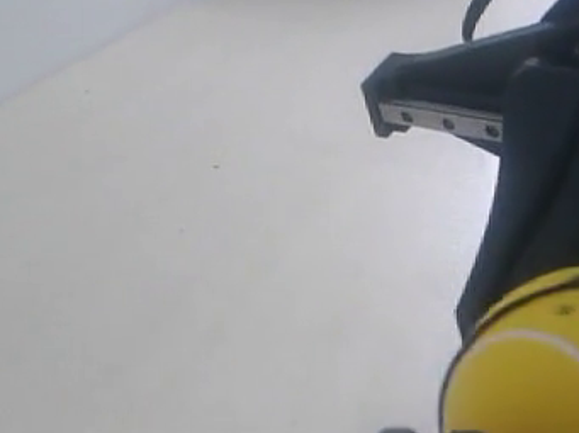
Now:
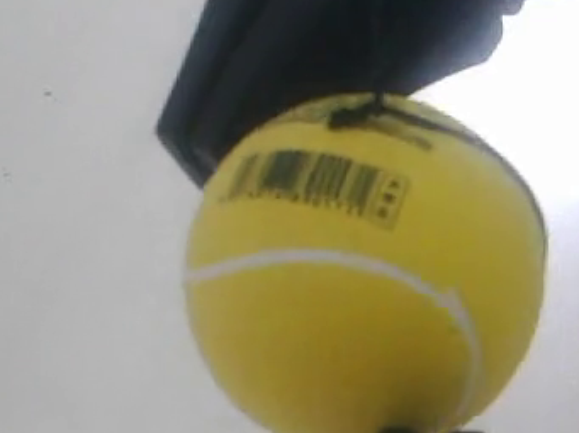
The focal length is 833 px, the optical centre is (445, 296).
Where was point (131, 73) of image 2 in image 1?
[284, 155]
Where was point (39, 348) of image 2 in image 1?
[208, 376]
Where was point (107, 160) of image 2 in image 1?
[263, 226]
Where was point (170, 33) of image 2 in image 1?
[317, 123]
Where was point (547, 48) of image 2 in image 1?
out of view
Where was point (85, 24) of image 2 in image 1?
[247, 110]
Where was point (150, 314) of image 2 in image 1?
[296, 359]
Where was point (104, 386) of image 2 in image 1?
[259, 413]
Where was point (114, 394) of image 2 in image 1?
[267, 420]
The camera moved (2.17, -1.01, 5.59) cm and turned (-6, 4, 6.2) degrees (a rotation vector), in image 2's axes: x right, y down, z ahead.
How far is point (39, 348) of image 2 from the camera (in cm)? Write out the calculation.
Match in image 1: (208, 376)
Lens distortion: small
With the camera's turn undone = (208, 376) rotated by (6, -4, -6.2) degrees = (151, 318)
Shift in x = 151 - 39 = 112 px
Pixels from centre = 151 - 445 = -294 px
Depth = (focal length * move right - pixels from centre * move ahead) / shift = (833 * 2.17 - (-294) * 5.59) / 112 = (1807.61 - (-1643.46)) / 112 = 3451.07 / 112 = 30.8 cm
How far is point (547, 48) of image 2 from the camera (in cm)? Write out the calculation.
Match in image 1: out of view, so can't triangulate
Depth: about 54.7 cm
